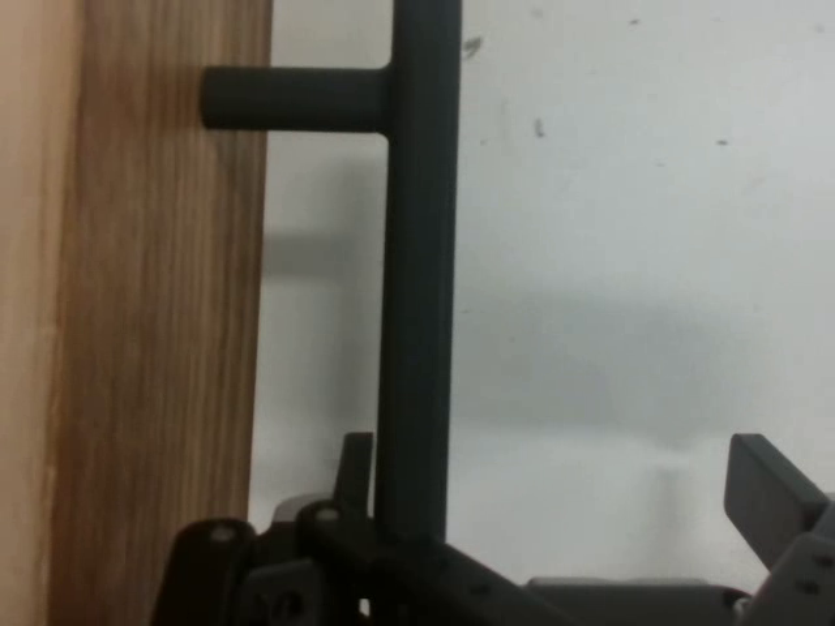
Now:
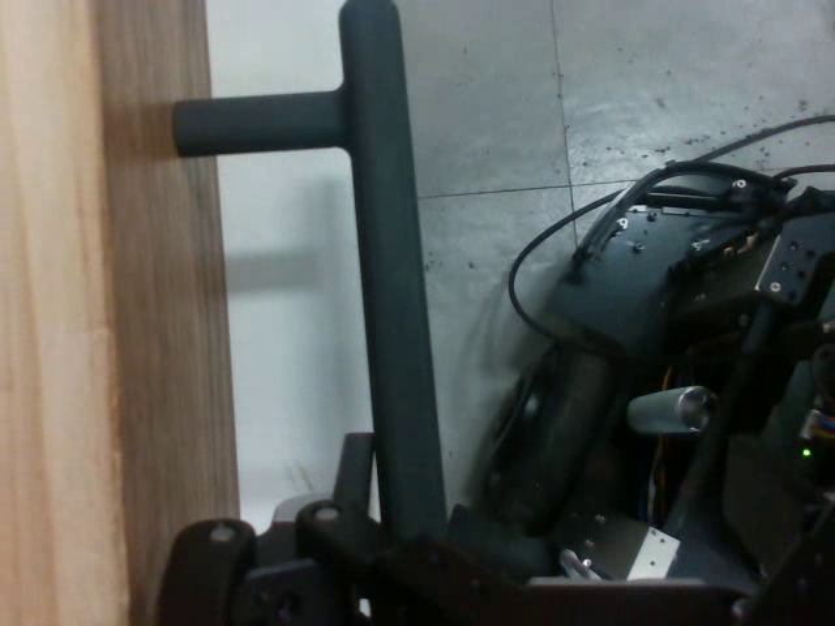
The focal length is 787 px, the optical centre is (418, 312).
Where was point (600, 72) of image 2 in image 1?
out of view
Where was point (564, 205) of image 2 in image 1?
out of view
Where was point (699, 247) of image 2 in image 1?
out of view
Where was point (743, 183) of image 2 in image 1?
out of view
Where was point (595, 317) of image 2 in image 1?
out of view
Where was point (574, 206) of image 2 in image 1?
out of view
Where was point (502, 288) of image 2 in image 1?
out of view
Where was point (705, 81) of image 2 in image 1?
out of view
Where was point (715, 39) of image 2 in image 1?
out of view
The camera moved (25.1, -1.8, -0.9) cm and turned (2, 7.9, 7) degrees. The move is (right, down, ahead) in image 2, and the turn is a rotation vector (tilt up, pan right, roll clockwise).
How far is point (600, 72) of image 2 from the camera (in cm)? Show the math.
Same point in image 1: out of view, so can't triangulate
Estimated depth ~ 87.9 cm
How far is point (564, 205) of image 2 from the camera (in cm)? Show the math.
Same point in image 1: out of view, so can't triangulate
Estimated depth ~ 85.9 cm
